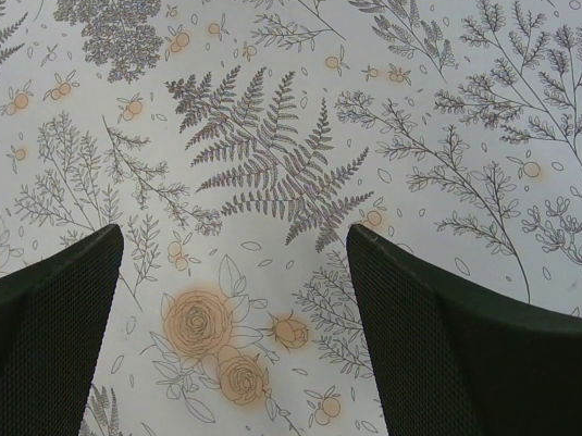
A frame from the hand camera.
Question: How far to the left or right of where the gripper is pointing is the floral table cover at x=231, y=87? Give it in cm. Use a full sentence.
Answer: The TCP must translate sideways to align with the floral table cover at x=231, y=87, by 0.4 cm left.

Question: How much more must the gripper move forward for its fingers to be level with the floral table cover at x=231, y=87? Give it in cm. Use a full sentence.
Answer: Moving straight along its axis, the tool tip reaches the level of the floral table cover at x=231, y=87 after 15.5 cm.

